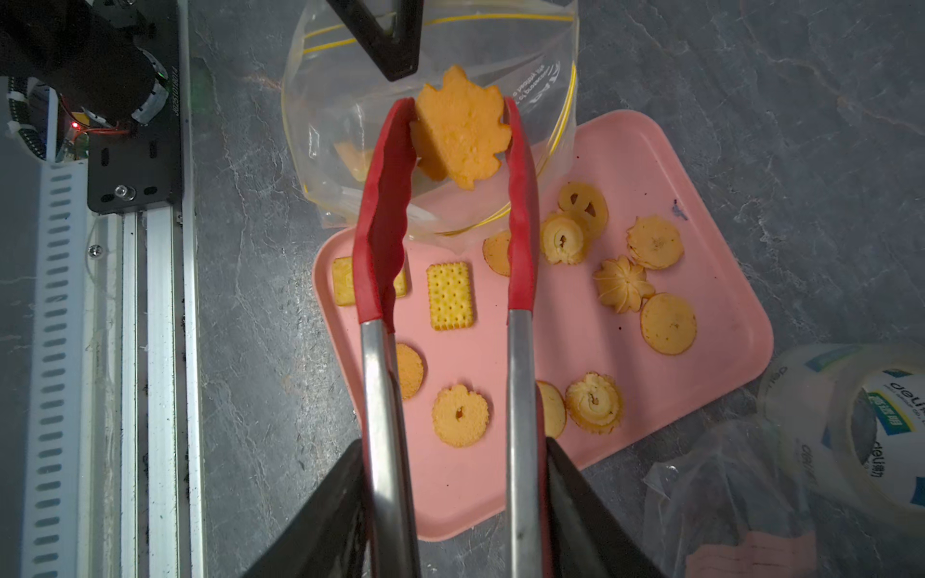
How far and in which direction is the cracker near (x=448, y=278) from the gripper's fingertips? Give it as x, y, z in meters using camera axes x right, y up, z forward. Answer: (-0.006, 0.052, 0.155)
